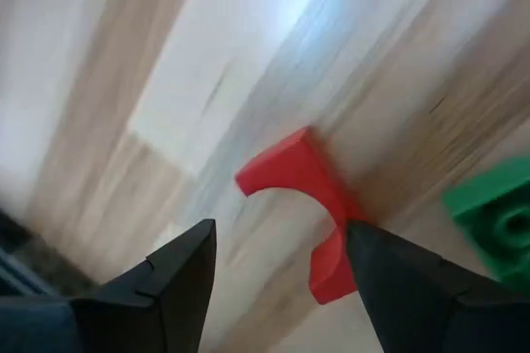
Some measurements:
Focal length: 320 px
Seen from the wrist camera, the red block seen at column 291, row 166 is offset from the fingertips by 0.006 m to the right.
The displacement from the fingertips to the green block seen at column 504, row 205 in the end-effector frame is 0.071 m to the right, 0.013 m up and 0.004 m back.
